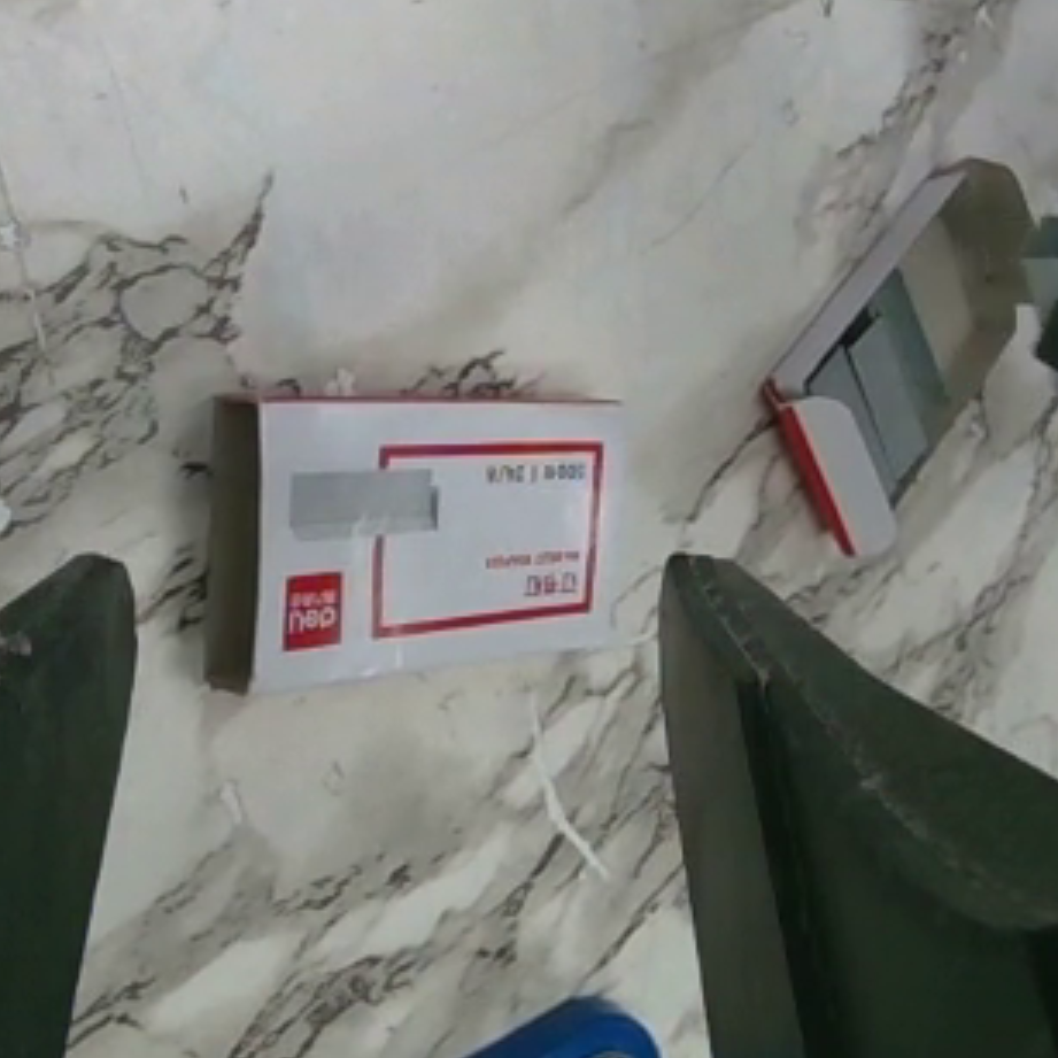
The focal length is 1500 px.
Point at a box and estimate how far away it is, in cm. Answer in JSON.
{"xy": [404, 511], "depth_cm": 20.8}
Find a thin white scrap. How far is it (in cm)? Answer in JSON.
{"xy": [556, 815], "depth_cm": 24.9}
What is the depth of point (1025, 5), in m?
0.33
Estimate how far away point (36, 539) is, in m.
0.18
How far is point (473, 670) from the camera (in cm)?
23.3
